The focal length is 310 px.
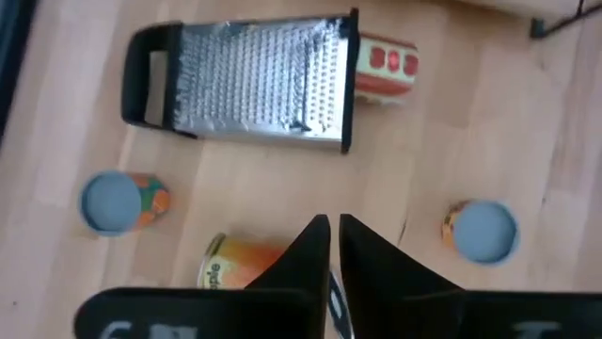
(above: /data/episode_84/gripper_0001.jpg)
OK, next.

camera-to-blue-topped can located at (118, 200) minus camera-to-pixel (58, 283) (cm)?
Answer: -5 centimetres
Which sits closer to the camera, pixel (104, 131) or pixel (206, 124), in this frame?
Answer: pixel (206, 124)
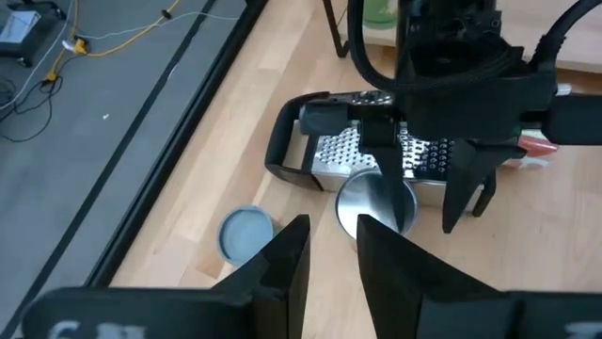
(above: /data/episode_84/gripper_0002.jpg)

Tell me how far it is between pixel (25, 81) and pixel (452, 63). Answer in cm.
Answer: 316 centimetres
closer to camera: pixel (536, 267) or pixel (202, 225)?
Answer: pixel (536, 267)
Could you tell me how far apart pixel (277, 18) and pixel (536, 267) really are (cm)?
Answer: 51 centimetres
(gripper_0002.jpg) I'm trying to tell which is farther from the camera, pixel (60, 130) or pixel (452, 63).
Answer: pixel (60, 130)
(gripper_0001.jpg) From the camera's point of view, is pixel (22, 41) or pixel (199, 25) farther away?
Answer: pixel (22, 41)
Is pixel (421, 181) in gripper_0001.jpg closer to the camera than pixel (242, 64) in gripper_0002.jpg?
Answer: yes
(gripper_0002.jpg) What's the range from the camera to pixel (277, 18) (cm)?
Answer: 53 centimetres
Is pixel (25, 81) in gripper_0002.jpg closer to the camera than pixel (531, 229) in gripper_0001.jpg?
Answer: no
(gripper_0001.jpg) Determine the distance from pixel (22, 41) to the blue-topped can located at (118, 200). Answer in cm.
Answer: 25 centimetres
